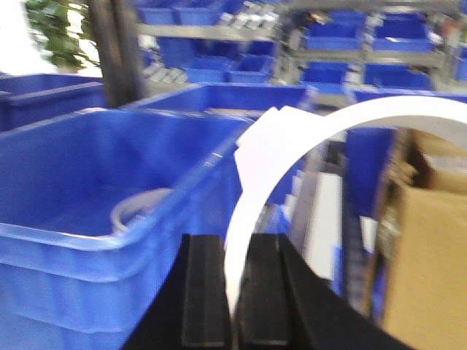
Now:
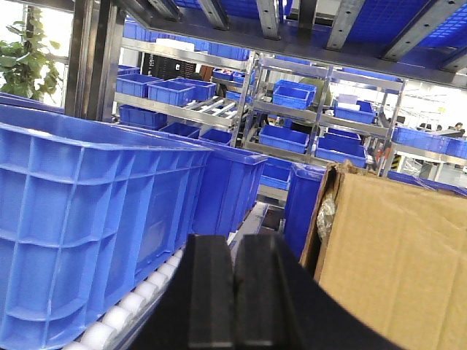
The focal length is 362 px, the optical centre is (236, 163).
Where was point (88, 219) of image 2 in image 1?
[143, 291]
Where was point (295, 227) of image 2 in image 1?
[357, 182]
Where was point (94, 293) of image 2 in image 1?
hidden
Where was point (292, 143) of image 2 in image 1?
[344, 40]
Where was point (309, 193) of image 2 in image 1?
[367, 147]
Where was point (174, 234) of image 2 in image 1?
hidden
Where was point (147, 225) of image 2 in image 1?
hidden
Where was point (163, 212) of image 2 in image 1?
[216, 217]
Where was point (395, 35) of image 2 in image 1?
out of view
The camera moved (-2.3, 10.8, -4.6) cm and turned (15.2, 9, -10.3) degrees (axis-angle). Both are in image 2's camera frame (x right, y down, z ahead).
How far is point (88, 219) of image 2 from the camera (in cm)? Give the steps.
In image 1: (143, 291)
Lens distortion: small
With the camera's turn undone = (143, 291) rotated by (-15.2, -9, 10.3) degrees = (24, 397)
Parallax in y = 397 − 219 = 178 px
Pixels from centre = 397 − 163 = 234 px
Depth = (focal length × move down − pixels from centre × move ahead) ÷ parallax = (362 × 10.8 − 234 × (-4.6)) ÷ 178 = (3909.6 − (-1076.4)) ÷ 178 = 4986 ÷ 178 = 28.0 cm
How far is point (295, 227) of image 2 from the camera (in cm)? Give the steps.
In image 1: (357, 182)
Lens distortion: small
With the camera's turn undone = (357, 182) rotated by (-15.2, -9, 10.3) degrees = (287, 296)
Parallax in y = 296 − 227 = 69 px
Pixels from centre = 296 − 163 = 133 px
Depth = (focal length × move down − pixels from centre × move ahead) ÷ parallax = (362 × 10.8 − 133 × (-4.6)) ÷ 69 = (3909.6 − (-611.8)) ÷ 69 = 4521.4 ÷ 69 = 65.5 cm
